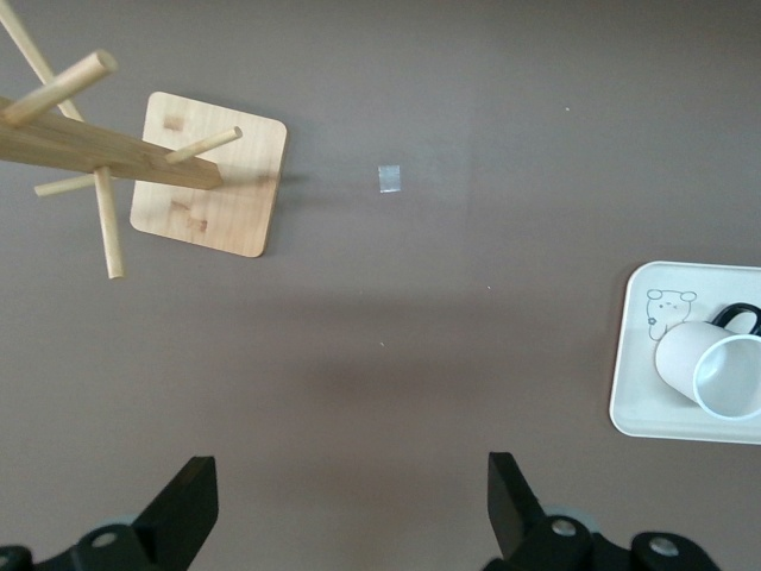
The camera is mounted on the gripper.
- Relative to my fingertips, how far to the side is the wooden peg at 231,136 (inches)? Use signs: + is right.
= -4.5
- How far to go forward till I'm level with the wooden peg at 231,136 (inches)?
= 8.9
- tell me up or down in the wrist image to point at the wooden peg at 231,136
= up
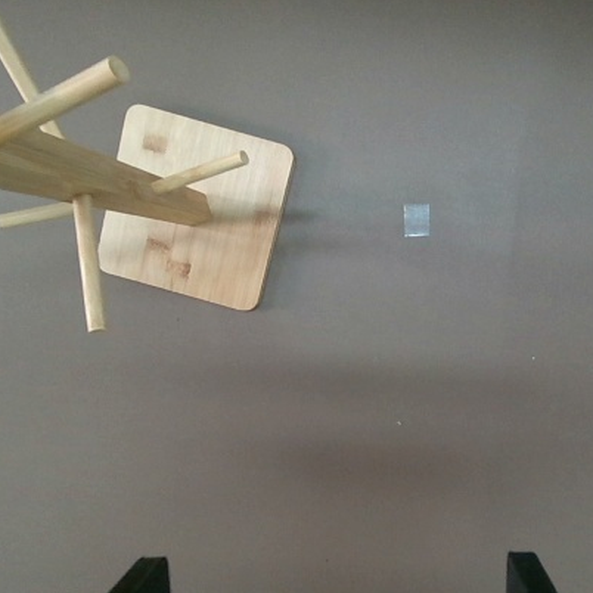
- Relative to my fingertips, how far to the side is the wooden peg at 109,73 (inches)? Positive means right.
= -3.5
- How far to go forward till I'm level with the wooden peg at 109,73 (inches)?
= 2.4
- tell me up or down in the wrist image to point at the wooden peg at 109,73
= up
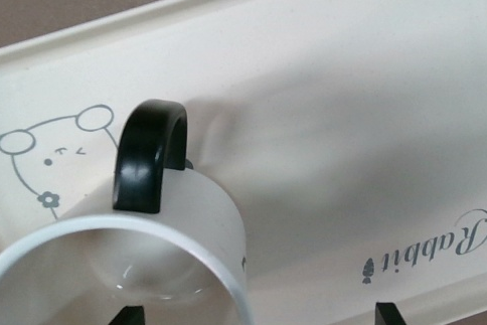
- Relative to my fingertips, how far to the side is the cup (inches)? Count right as positive.
= -3.5
- How far to go forward till I'm level with the tray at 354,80 (inches)?
= 1.9
- tell me up or down in the wrist image to point at the tray
= up
